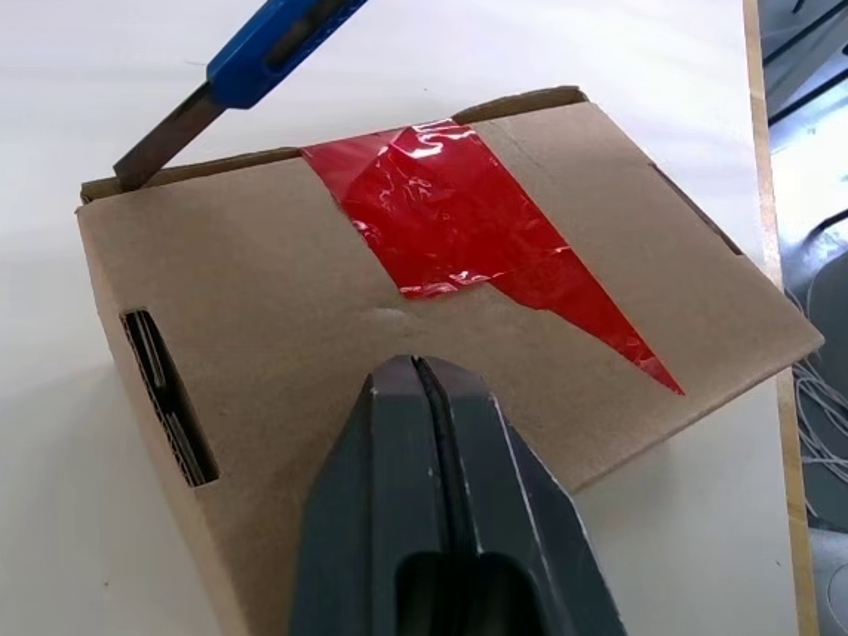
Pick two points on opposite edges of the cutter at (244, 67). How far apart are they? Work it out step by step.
Physical span: about 1.1 cm
Edges: (226, 46), (266, 92)
Span in the image = sqrt((266 - 226)^2 + (92 - 46)^2) = 61 px
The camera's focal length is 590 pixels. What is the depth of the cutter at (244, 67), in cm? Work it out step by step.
Depth = focal length * physical span / span in the image = 590 * 1.1 / 61 = 10.6 cm
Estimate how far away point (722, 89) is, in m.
0.30
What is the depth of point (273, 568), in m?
0.08
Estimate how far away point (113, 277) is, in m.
0.11
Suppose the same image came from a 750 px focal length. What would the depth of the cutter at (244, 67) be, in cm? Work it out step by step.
Depth = focal length * physical span / span in the image = 750 * 1.1 / 61 = 13.5 cm
